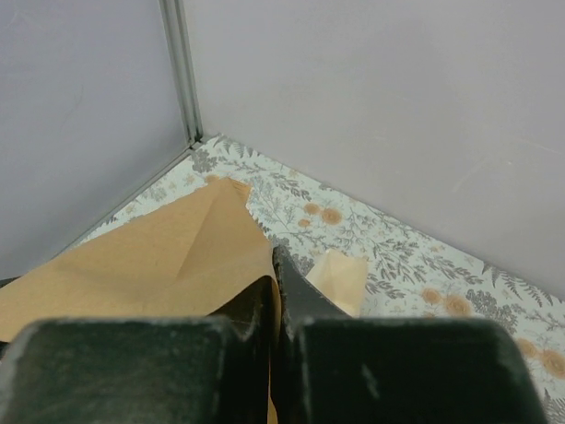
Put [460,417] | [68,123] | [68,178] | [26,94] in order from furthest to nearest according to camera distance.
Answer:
1. [68,178]
2. [68,123]
3. [26,94]
4. [460,417]

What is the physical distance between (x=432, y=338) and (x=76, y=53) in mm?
658

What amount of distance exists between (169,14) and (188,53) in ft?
0.267

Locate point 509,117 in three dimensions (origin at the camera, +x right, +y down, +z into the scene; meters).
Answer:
(0.300, -0.125, 0.477)

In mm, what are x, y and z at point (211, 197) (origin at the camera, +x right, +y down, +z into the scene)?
(-29, -6, 149)

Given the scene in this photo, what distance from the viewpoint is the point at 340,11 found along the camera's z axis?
0.505 m

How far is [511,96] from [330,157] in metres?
0.311

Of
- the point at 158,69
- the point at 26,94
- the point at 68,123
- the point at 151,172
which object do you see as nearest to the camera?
the point at 26,94

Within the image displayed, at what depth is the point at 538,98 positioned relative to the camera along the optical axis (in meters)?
0.444

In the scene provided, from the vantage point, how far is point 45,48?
0.502 metres

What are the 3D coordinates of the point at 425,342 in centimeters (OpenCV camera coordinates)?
(1.3, 1.2, 3.3)

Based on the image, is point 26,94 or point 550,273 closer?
point 26,94

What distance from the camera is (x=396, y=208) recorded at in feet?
2.250

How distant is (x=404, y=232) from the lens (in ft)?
2.214

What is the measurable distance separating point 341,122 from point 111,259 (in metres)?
0.560

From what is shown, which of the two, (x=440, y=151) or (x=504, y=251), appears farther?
(x=504, y=251)

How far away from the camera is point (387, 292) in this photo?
0.593 m

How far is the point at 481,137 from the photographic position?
51.3cm

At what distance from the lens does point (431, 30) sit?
460 millimetres

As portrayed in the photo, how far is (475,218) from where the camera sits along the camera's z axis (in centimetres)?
60.5

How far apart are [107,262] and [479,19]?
1.601ft

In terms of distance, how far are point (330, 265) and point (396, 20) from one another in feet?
1.114

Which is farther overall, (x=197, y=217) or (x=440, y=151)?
(x=440, y=151)
